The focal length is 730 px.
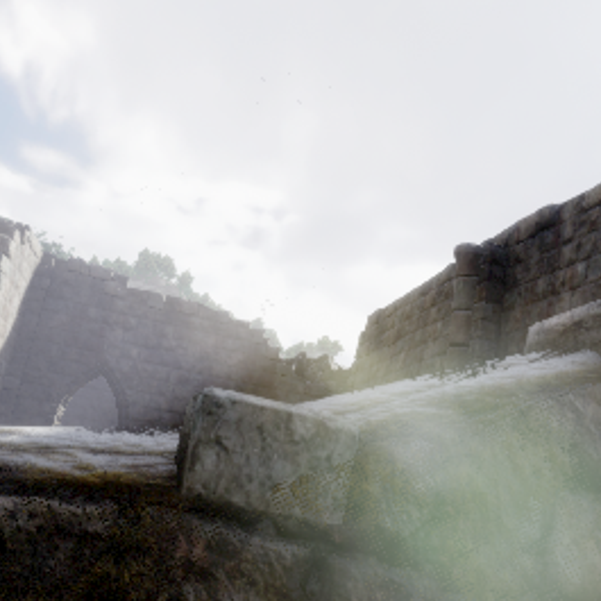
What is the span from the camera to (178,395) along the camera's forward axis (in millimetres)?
21626

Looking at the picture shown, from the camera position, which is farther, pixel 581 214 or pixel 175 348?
pixel 175 348

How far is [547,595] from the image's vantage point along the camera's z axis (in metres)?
2.38

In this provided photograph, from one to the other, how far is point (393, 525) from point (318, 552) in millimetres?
270

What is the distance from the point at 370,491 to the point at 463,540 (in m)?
0.38

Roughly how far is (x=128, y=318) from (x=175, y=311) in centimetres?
135

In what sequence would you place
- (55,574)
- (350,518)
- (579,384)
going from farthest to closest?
(579,384) > (350,518) > (55,574)

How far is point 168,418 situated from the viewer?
843 inches

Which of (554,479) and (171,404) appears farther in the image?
(171,404)

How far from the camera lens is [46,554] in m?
2.07

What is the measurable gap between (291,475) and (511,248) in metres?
11.7

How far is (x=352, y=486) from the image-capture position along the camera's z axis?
231 cm

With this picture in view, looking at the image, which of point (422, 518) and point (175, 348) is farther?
point (175, 348)

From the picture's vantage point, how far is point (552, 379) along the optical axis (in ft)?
8.83

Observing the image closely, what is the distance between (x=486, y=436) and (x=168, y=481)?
1.09 metres

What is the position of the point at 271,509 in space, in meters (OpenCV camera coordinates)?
(-0.09, 0.66, 2.24)

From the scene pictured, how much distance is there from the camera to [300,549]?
7.36 feet

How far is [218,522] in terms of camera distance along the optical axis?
2.22 metres

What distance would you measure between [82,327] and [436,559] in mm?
20157

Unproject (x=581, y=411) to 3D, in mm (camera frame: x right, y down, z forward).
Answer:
(1064, 421, 2610)

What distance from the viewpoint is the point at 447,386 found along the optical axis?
2754 millimetres

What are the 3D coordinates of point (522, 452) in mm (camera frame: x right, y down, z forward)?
(799, 547, 2486)

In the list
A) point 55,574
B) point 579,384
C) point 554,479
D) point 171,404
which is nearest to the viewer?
point 55,574
